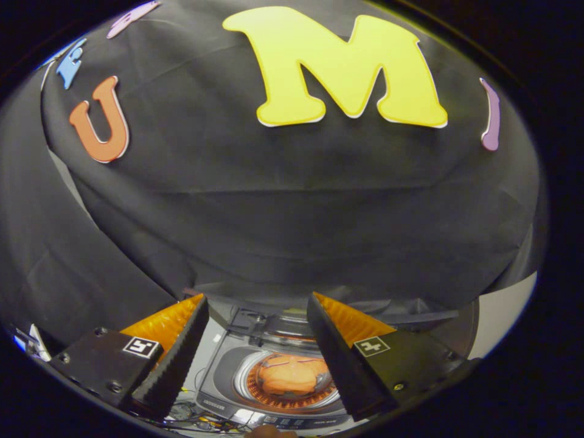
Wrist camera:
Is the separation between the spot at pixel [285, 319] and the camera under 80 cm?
yes
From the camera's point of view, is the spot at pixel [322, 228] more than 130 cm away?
no
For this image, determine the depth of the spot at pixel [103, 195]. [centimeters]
The depth is 50.2 cm.
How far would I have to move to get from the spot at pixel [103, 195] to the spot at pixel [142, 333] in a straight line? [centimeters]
Best guess: 79.5 cm.
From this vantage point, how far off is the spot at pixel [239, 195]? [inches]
The depth is 19.0 in.
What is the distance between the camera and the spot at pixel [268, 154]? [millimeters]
The camera is 394 mm from the spot at pixel [268, 154].
